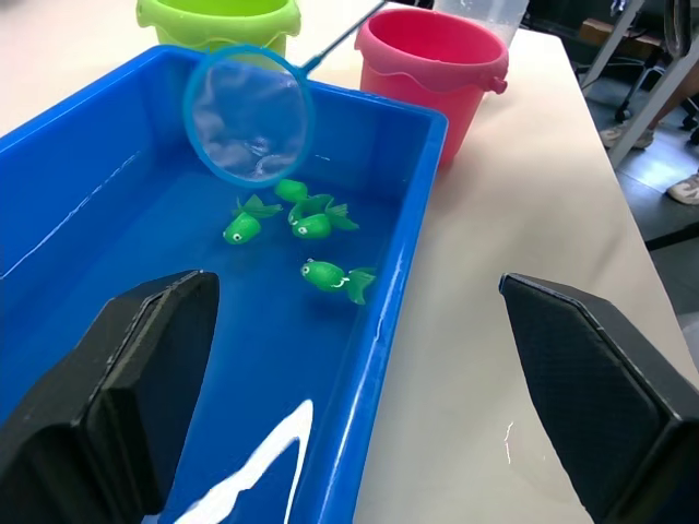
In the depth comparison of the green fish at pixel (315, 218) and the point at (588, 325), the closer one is the point at (588, 325).
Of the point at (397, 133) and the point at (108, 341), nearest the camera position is the point at (108, 341).
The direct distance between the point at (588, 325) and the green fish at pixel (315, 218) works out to 17.8 centimetres.
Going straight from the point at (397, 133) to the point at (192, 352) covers 19.9 centimetres.
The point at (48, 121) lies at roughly 18.9 centimetres from the camera.
